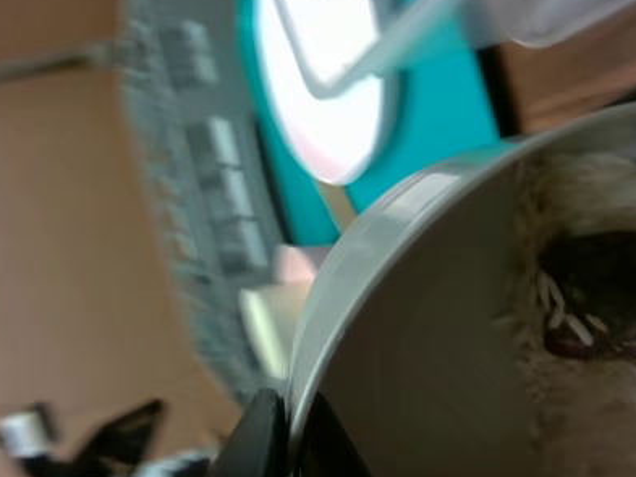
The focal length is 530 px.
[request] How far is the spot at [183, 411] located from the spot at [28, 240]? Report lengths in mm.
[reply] 465mm
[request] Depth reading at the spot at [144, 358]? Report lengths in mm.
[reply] 1056mm
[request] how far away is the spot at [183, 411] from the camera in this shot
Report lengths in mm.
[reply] 1074mm
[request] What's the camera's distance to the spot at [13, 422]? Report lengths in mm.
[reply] 458mm
